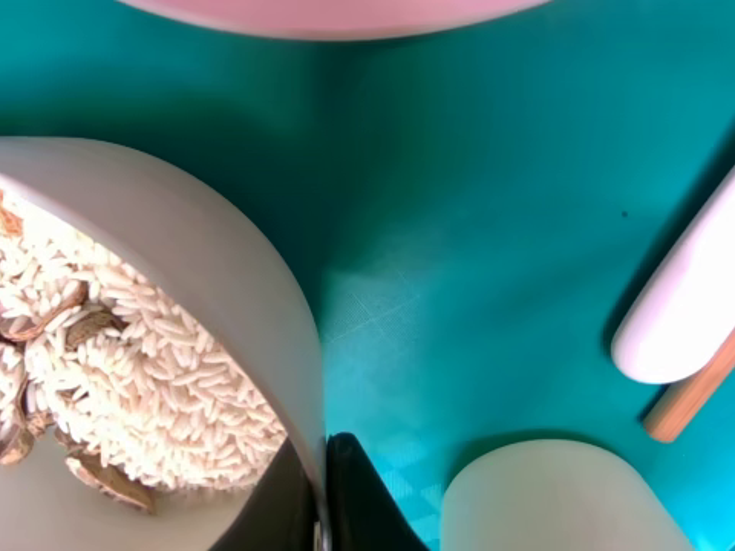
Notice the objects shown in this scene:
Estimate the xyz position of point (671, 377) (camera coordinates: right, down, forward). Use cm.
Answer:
(7.0, 2.4, 12.0)

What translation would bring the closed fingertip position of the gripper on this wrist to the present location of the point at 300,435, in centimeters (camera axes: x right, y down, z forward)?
(0.0, -1.0, -2.1)

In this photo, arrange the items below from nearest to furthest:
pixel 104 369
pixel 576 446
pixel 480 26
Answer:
pixel 480 26, pixel 104 369, pixel 576 446

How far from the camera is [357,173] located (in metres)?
0.106

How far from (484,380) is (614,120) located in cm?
6.9

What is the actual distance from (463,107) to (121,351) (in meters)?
0.092

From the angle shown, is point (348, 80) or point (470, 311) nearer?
point (348, 80)

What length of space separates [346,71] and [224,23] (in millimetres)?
29

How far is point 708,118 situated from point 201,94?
3.86 inches

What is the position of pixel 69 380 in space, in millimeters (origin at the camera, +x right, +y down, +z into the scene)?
(-72, 25, 114)

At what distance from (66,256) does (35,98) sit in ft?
0.111

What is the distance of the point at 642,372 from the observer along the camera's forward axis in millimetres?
121

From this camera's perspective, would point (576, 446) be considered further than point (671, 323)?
Yes

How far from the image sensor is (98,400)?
0.116 metres

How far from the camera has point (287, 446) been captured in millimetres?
82

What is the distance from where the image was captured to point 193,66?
0.314ft

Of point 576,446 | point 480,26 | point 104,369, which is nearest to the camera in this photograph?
point 480,26

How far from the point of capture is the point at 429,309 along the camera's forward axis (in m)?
0.123

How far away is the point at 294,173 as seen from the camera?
10.6cm

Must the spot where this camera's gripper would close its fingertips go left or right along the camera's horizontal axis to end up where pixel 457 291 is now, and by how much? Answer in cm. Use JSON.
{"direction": "right", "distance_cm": 3.0}

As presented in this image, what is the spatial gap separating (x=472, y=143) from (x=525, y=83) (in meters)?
0.014

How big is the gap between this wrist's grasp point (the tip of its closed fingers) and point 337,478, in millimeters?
23

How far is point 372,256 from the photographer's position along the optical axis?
0.116 meters

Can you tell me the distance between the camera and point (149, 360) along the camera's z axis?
113 mm

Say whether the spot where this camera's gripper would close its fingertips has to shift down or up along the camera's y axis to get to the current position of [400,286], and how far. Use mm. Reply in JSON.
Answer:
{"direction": "up", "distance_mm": 31}

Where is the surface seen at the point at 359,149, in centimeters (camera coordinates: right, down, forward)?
(-0.2, -2.6, 10.3)

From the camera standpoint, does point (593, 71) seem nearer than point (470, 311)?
Yes
